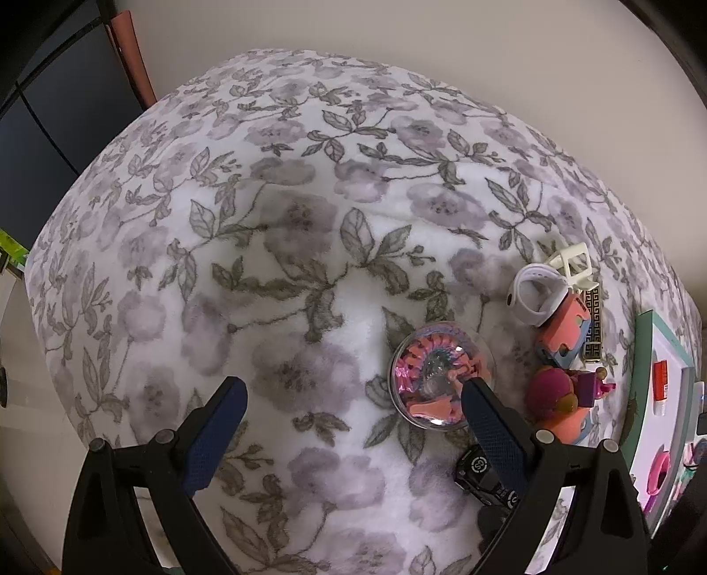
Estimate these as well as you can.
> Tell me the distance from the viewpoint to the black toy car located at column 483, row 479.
139mm.
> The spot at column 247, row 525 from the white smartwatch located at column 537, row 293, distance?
305mm.
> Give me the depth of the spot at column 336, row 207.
215mm.
